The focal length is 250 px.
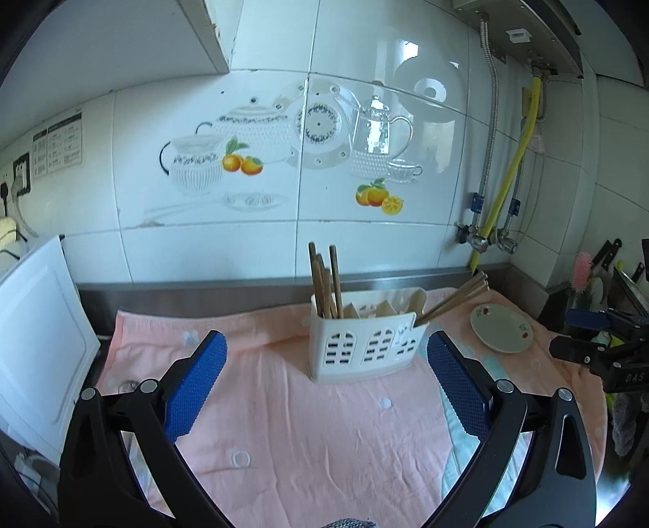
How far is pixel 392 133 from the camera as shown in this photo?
1.256ft

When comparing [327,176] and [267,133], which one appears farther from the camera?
[327,176]

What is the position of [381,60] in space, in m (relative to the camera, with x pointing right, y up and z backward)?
(0.092, 0.343, -0.315)

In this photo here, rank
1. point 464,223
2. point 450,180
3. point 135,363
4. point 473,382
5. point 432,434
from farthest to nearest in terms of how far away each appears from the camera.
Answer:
point 464,223 → point 450,180 → point 135,363 → point 432,434 → point 473,382

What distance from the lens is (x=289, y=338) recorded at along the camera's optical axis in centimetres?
46.4

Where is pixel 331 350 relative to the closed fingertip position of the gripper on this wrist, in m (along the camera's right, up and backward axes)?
(0.006, -0.093, -0.218)

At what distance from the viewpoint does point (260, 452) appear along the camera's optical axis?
10.01 inches

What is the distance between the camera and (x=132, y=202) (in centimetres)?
31.5

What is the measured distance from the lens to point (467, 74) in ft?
1.148

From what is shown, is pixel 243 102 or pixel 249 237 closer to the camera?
pixel 243 102

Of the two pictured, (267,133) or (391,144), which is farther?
(391,144)

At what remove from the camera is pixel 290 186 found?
385 millimetres

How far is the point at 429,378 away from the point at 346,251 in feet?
0.944

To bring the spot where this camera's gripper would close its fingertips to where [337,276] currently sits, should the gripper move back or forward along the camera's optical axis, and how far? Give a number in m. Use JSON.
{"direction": "forward", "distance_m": 0.158}

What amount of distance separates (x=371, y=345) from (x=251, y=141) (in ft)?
1.178

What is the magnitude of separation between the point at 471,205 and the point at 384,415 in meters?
0.457

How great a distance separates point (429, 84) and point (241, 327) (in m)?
0.571

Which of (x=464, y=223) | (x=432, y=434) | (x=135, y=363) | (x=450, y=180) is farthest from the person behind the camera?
(x=464, y=223)

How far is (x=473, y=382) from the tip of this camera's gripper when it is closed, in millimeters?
81

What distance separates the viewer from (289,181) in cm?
38.1

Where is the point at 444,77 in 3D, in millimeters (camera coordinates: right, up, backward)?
(228, 360, -347)

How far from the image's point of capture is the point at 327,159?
1.247 feet

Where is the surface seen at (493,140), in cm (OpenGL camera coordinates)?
(34.0, 24.9, -38.2)

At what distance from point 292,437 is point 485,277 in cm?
35.9

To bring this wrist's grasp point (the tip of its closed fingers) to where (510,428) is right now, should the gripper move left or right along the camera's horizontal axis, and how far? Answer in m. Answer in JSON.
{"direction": "right", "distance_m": 0.052}

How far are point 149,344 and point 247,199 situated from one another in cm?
33.6

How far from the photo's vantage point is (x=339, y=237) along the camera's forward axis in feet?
1.478
